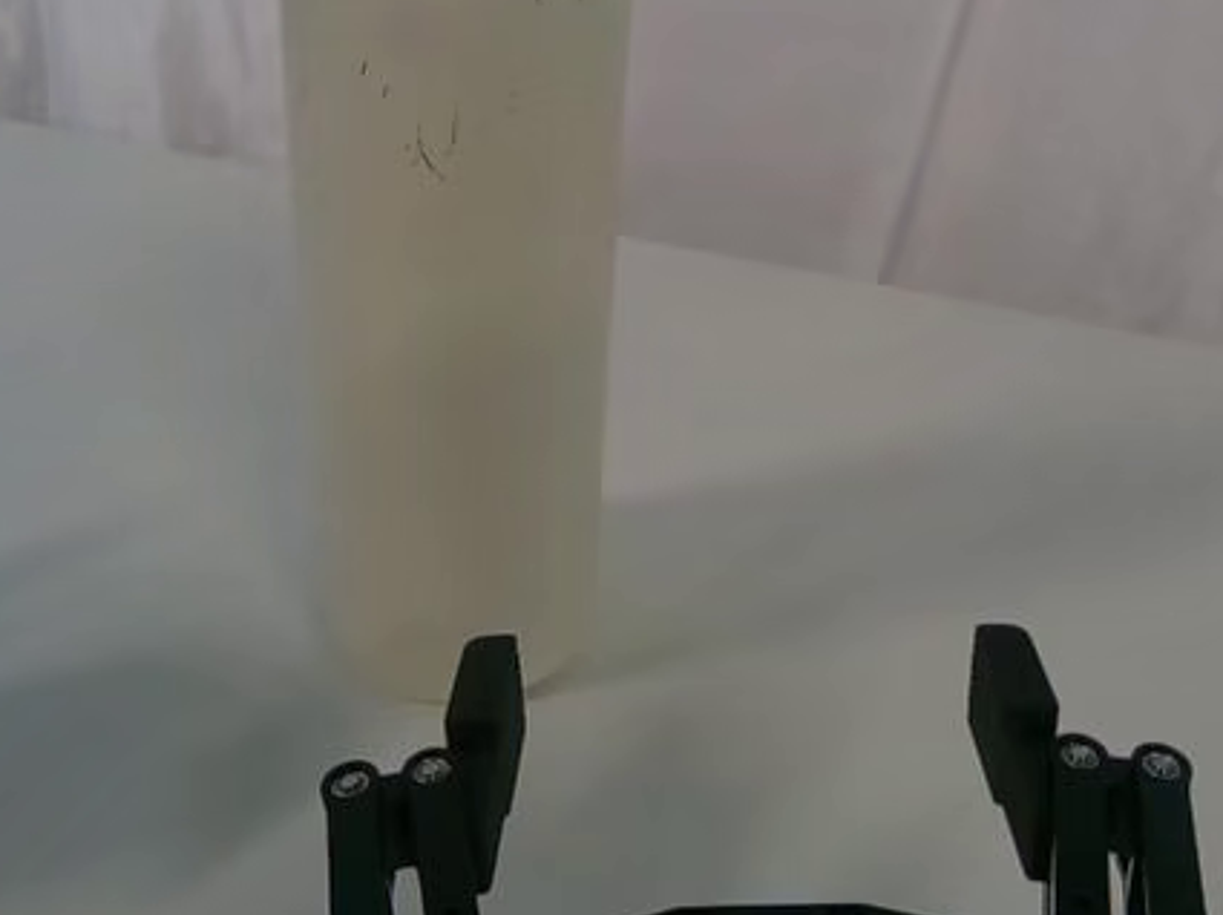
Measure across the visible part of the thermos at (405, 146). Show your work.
Actual span ≈ 6.3 cm
Opposite edges: (289, 146), (620, 146)
Span in pixels = 620 − 289 = 331 px
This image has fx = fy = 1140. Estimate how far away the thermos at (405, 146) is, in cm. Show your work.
Distance from the camera = focal length × actual span / span in pixels = 1140 × 6.3 / 331 = 21.7 cm
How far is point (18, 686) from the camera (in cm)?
25.1
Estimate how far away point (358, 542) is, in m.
0.242
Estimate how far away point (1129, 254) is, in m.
0.527
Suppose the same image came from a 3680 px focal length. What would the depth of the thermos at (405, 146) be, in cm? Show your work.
Distance from the camera = focal length × actual span / span in pixels = 3680 × 6.3 / 331 = 70.0 cm
